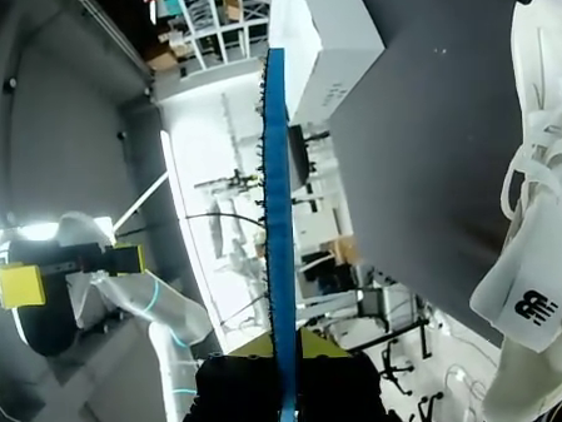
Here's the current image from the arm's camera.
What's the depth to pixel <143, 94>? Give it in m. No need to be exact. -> 4.38
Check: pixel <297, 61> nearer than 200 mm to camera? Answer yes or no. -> No
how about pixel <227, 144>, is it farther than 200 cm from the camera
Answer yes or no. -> Yes
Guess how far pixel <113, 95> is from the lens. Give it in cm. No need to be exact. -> 381
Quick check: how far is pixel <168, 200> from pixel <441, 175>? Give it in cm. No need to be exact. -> 484
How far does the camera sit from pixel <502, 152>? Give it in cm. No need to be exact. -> 18
